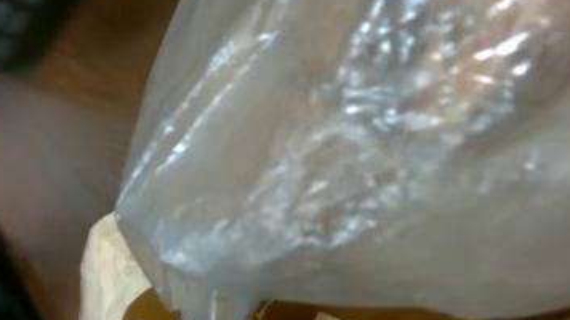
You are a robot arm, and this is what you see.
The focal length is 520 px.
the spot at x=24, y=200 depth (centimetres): 54.7
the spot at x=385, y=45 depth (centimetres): 30.6
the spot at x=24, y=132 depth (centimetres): 57.5
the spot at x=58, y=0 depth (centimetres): 56.1
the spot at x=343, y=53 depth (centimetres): 30.6
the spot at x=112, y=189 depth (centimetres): 48.1
